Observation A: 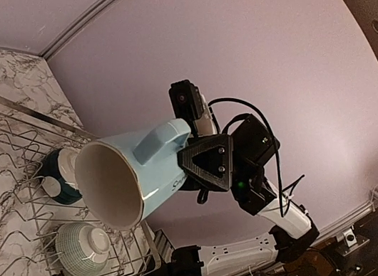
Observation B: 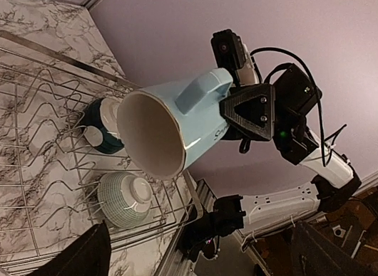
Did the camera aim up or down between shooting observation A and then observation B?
Down
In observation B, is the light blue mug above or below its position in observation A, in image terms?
Above
